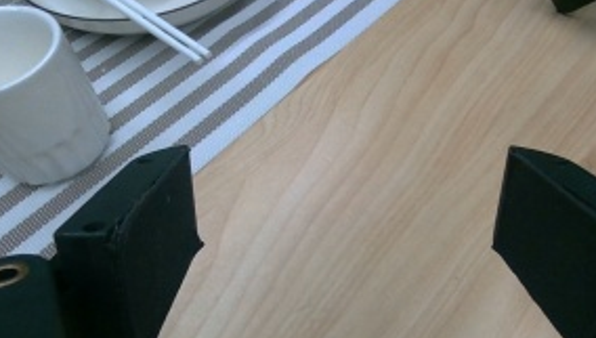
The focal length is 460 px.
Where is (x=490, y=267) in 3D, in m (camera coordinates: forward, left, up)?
(0.209, -0.091, -0.047)

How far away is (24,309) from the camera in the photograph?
6.3 centimetres

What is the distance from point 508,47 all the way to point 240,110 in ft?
0.601

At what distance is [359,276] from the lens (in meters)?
0.210

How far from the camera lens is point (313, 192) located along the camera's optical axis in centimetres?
24.0

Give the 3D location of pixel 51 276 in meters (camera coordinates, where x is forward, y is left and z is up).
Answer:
(0.071, 0.038, -0.017)

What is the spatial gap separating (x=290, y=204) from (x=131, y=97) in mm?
129

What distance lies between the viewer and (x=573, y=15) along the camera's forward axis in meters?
0.319

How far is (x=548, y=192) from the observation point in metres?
0.087

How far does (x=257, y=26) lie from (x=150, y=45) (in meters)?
0.074

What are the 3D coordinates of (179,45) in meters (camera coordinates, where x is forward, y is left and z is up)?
(0.259, 0.065, 0.069)

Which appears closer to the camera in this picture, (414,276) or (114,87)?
(414,276)

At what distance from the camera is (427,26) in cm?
31.8

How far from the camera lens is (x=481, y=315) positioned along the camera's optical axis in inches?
7.70

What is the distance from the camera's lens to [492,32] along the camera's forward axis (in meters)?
0.312

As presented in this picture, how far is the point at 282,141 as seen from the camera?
262 mm

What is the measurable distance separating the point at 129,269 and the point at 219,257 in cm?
14.6

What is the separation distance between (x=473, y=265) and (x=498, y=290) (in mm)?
16

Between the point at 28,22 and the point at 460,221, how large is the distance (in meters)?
0.236

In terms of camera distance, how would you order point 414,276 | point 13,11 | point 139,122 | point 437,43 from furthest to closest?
point 437,43
point 139,122
point 13,11
point 414,276

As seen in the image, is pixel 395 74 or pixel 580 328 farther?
pixel 395 74

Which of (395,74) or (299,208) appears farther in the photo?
(395,74)

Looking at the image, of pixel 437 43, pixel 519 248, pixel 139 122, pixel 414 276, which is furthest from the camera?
pixel 437 43
